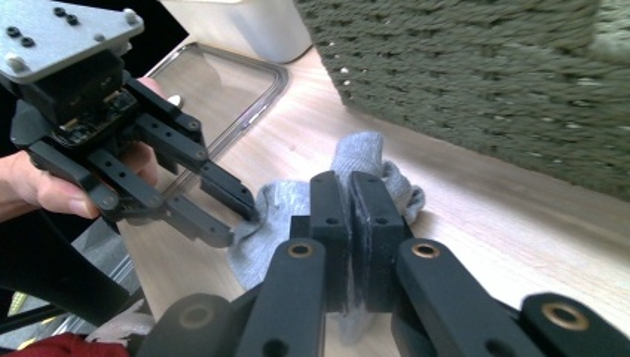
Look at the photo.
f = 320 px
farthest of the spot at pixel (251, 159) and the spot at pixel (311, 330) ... spot at pixel (251, 159)
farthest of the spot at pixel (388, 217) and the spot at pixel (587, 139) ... spot at pixel (587, 139)
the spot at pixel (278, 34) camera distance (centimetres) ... 30.2
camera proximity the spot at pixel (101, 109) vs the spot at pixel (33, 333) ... spot at pixel (101, 109)
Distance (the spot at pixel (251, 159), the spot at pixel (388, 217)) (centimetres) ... 20.4
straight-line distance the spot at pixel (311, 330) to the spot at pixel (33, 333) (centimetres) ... 177.5
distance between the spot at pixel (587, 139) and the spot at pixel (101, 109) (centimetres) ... 23.6
